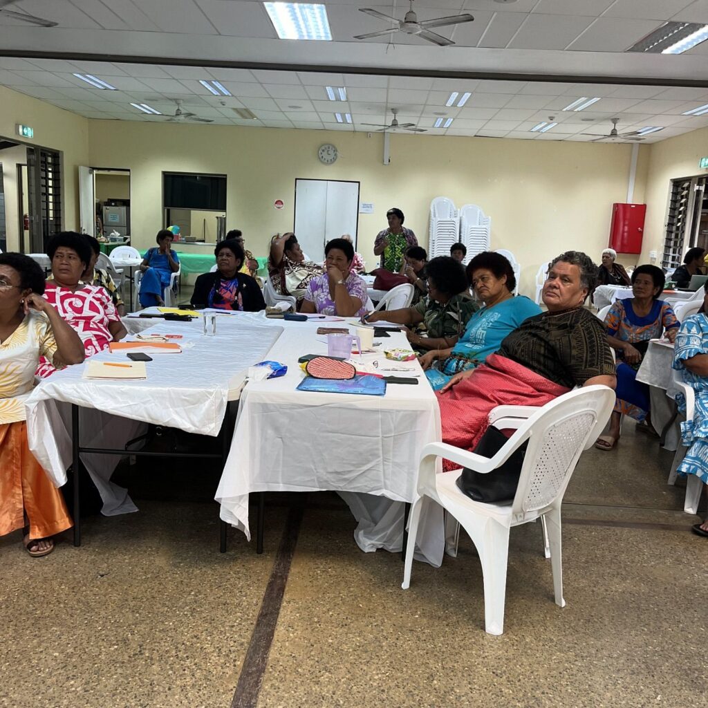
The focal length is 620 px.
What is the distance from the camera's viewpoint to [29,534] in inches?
90.4

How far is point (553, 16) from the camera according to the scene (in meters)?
5.37

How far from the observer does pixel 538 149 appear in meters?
12.1

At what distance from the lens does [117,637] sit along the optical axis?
6.01ft

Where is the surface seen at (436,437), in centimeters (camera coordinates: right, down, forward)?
(28, 29, 212)

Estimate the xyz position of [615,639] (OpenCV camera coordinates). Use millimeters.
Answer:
(825, 901, 1954)

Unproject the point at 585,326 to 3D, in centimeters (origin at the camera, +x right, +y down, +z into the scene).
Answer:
(86, -10, 230)

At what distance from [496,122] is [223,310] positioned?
798 cm

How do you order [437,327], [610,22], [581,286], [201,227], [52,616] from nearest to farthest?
[52,616], [581,286], [437,327], [610,22], [201,227]

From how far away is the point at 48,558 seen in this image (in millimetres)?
2250

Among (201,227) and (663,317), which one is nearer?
(663,317)

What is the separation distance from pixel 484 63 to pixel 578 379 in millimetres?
5805

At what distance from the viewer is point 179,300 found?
1027 centimetres

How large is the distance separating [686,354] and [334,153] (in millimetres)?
10191

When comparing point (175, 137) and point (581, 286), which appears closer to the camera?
point (581, 286)

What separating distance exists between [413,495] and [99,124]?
12.3 metres

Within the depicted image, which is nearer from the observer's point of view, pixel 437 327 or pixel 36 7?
pixel 437 327

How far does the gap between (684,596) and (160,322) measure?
2.78 m

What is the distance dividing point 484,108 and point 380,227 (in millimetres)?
3573

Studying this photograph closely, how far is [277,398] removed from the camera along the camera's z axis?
2104mm

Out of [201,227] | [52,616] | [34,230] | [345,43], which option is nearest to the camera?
[52,616]

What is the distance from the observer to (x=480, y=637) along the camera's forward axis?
76.0 inches

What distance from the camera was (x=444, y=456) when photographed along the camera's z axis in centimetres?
194
